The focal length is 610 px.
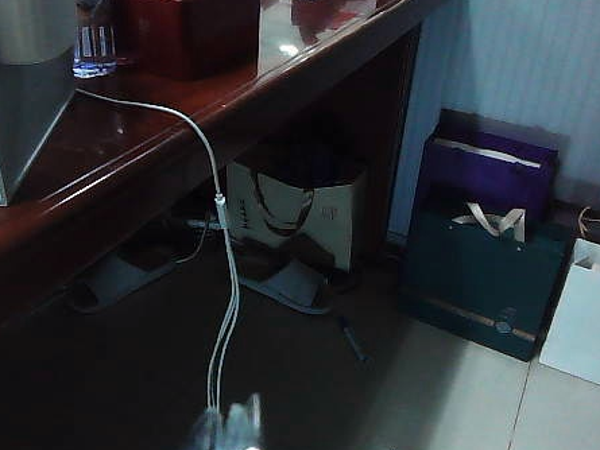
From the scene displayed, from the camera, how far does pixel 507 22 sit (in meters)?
1.249

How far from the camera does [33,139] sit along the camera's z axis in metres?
0.429

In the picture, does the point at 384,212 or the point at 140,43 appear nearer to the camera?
the point at 140,43

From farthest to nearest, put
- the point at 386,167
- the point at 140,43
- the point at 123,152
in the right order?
the point at 386,167, the point at 140,43, the point at 123,152

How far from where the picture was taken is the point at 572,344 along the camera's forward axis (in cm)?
124.0

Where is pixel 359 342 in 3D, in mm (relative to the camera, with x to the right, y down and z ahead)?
(122, 244, 1296)

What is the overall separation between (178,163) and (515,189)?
3.089 ft

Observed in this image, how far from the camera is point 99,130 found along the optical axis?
49.0 cm

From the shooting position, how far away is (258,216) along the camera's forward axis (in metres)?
1.408

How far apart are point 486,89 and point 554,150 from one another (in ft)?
0.623

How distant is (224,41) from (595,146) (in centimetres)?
95.9

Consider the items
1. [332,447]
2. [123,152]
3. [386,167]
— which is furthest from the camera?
[386,167]

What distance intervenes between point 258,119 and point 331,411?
71.0 cm

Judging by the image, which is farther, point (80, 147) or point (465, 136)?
point (465, 136)

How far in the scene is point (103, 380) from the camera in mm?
1152

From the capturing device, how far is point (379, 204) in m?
1.457

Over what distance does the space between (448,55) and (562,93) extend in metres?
0.244

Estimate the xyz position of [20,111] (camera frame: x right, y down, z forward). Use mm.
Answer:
(-188, -77, 404)

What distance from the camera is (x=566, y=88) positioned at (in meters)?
1.261

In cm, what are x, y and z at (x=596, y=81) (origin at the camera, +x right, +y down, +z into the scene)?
(58.9, -28.6, 123.2)

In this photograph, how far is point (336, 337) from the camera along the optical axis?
1.303 m

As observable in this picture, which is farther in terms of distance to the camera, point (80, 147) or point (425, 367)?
point (425, 367)

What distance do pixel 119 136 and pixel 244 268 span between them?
96.8cm
